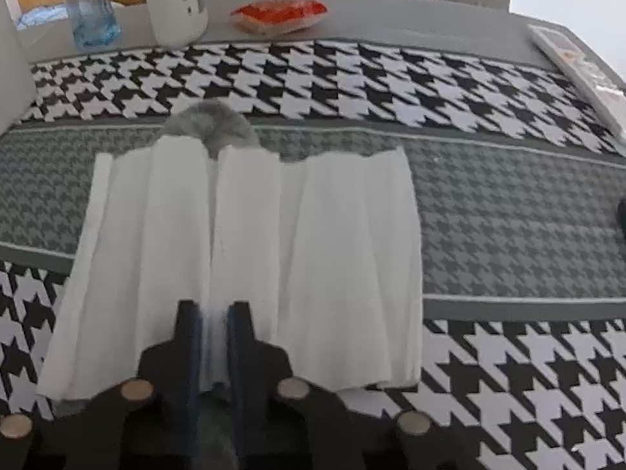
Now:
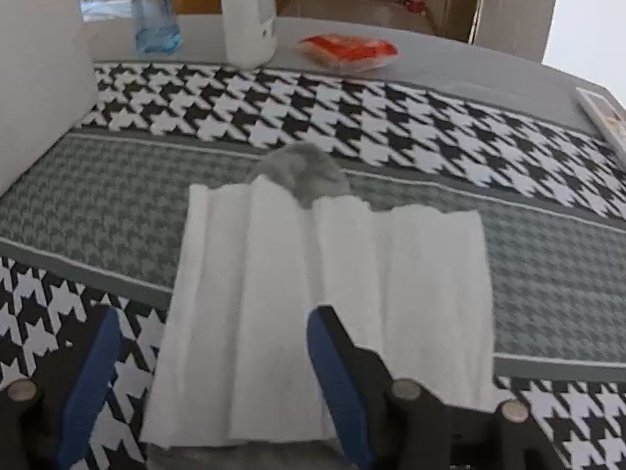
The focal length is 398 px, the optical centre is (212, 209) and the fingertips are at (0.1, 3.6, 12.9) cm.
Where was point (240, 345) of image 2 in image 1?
[139, 299]
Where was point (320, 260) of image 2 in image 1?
[217, 213]
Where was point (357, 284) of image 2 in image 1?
[257, 234]
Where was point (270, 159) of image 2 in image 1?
[175, 121]
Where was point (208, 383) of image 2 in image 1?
[104, 336]
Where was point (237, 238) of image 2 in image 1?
[137, 198]
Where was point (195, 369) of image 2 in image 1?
[89, 324]
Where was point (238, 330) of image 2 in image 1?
[138, 285]
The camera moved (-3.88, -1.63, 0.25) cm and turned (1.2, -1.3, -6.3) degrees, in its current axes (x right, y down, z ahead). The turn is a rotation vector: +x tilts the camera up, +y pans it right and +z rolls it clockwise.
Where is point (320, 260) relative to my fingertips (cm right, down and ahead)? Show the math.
In image 1: (217, 213)
Lens distortion: small
Without the rotation = (217, 213) rotated by (-1.2, 1.3, 6.3) degrees = (225, 222)
Parallax in x = 225 - 320 = -95 px
Pixels from centre = 225 - 212 = 13 px
Depth = (focal length * move right - pixels from centre * move ahead) / parallax = (398 * (-3.88) - 13 * 0.25) / (-95) = (-1544.24 - 3.25) / (-95) = -1547.49 / (-95) = 16.3 cm
Right of the camera = (x - centre x) * depth / focal length = (320 - 212) * 16.3 / 398 = 4.4 cm
Down from the camera = (y - centre y) * depth / focal length = (260 - 209) * 16.3 / 398 = 2.1 cm
From the fingertips = (right, down, depth) - fingertips = (4.4, 2.1, 16.3) - (0.1, 3.6, 12.9) = (4.3, -1.5, 3.4) cm
Between the fingers? no
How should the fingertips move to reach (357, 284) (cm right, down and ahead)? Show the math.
In image 1: (257, 234)
Lens distortion: too large to triangulate
Estimated depth ≈ 15.3 cm
Right of the camera ≈ 5.9 cm
Down from the camera ≈ 3.1 cm
From the fingertips = (right, down, depth) - fingertips = (5.9, 3.1, 15.3) - (0.1, 3.6, 12.9) = (5.8, -0.5, 2.4) cm
Between the fingers? no
